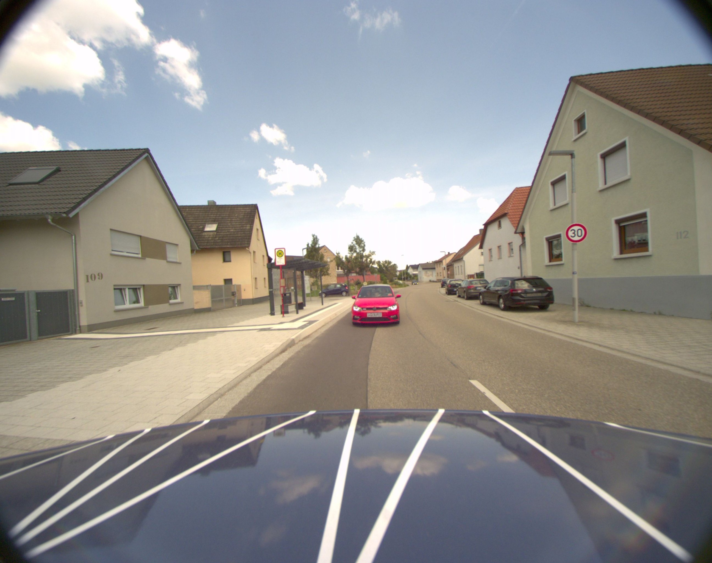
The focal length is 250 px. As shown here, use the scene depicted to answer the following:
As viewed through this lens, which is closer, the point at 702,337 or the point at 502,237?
the point at 702,337

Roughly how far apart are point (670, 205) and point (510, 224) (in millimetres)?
12730

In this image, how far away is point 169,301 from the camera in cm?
1477

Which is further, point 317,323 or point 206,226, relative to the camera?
point 206,226

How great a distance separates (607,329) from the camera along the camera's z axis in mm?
6980

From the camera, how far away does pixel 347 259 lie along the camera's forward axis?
27821 mm

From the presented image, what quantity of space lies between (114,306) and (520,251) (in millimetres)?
24695

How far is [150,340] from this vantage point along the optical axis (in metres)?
8.55

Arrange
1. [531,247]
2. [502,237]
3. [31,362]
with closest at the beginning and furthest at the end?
[31,362]
[531,247]
[502,237]

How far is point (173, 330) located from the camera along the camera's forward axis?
1070cm

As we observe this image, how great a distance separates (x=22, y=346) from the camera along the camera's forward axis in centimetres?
864

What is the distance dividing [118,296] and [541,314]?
18713 millimetres

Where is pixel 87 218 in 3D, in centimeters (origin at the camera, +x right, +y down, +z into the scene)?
(-1114, -270, 1033)

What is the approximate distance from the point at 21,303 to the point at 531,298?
61.1ft

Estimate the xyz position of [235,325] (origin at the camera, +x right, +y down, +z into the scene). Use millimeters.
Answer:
(-5027, 1711, 10332)

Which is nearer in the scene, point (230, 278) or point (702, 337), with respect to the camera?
point (702, 337)

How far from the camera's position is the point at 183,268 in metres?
16.2

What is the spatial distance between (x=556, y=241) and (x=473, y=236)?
1596 inches

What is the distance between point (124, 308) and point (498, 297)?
17610 mm

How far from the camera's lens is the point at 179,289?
15813 millimetres

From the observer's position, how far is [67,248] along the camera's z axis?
9937 millimetres

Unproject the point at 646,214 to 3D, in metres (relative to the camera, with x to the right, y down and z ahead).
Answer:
(9.64, -2.31, 8.33)

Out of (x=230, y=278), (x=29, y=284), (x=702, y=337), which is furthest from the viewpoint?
(x=230, y=278)
